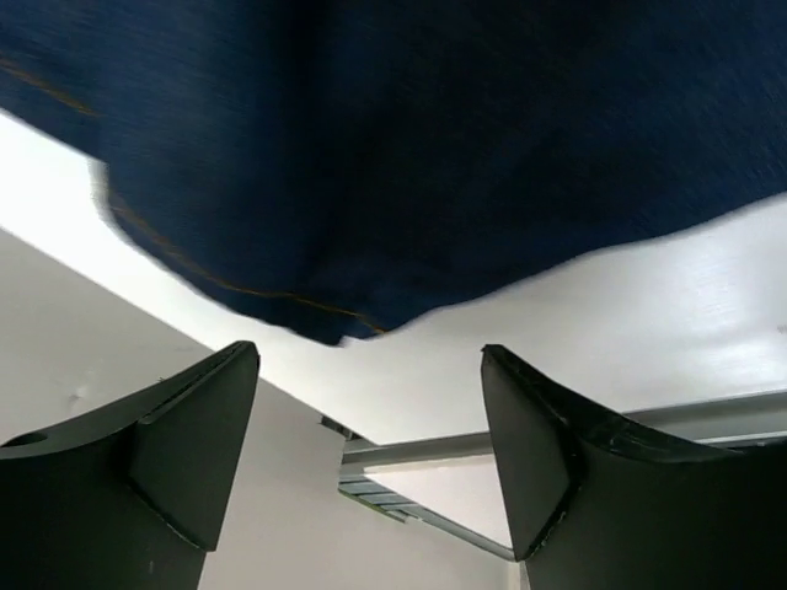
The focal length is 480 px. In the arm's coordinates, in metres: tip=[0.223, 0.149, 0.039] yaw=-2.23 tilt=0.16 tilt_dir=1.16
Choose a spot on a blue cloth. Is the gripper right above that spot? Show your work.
Blue cloth: at (348, 166)
Where the gripper would land: (377, 304)
Offset right in the picture ≈ -0.006 m
Offset up in the picture ≈ 0.057 m
Picture right, in the arm's axes = (cos(yaw), sin(yaw)) = (cos(-2.23), sin(-2.23)) = (-0.612, -0.790)
Picture up, in the arm's axes = (-sin(yaw), cos(yaw)) = (0.790, -0.612)
Move = offset right * picture right + offset up * picture up = -0.006 * (-0.612, -0.790) + 0.057 * (0.790, -0.612) = (0.049, -0.030) m
Goal = tip + move = (0.223, 0.149) + (0.049, -0.030) = (0.272, 0.119) m
Distance to move = sqrt(0.049^2 + (-0.030)^2) = 0.057 m
Lined up (within 0.02 m)? 0.057 >= 0.02, so no
